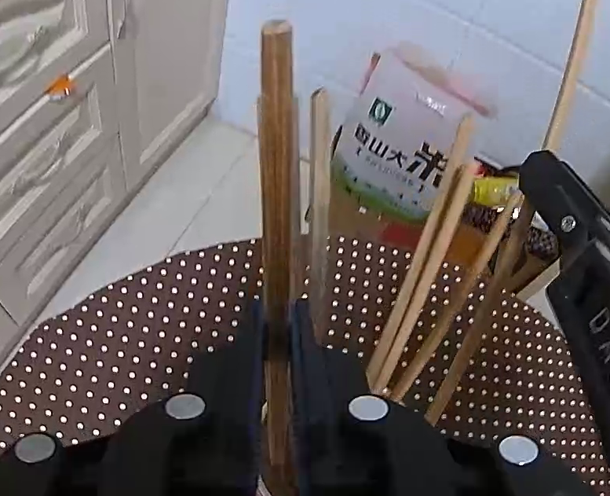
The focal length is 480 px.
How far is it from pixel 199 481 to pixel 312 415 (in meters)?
0.023

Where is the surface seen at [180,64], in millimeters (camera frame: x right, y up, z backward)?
(-270, 398, -978)

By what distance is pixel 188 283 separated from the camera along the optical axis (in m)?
0.346

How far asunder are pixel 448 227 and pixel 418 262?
0.020m

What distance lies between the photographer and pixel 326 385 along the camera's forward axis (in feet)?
0.296

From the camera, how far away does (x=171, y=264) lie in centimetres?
35.0

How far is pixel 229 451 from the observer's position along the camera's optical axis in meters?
0.074

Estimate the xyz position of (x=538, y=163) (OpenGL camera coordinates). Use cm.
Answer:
(8.3, 2.8, -15.5)

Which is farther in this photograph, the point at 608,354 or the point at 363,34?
the point at 363,34

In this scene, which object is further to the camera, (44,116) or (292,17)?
(292,17)

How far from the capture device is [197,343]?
326 millimetres

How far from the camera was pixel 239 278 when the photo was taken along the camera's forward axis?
358 millimetres

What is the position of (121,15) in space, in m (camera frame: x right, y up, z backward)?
(-0.296, 0.371, -0.676)

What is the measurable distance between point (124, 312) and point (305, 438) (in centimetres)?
27.5

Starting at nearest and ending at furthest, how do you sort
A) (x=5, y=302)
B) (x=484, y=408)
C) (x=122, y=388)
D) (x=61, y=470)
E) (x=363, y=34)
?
(x=61, y=470) < (x=122, y=388) < (x=484, y=408) < (x=5, y=302) < (x=363, y=34)

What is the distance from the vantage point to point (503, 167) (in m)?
1.056

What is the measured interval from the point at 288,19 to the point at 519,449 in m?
1.067

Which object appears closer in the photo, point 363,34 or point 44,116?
point 44,116

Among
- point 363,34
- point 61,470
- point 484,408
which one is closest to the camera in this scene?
point 61,470

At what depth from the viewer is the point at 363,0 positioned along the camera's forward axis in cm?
88.2

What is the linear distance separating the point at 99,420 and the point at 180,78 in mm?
893

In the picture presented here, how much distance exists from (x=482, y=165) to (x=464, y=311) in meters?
0.779

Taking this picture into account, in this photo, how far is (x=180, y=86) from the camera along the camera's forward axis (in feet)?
3.393
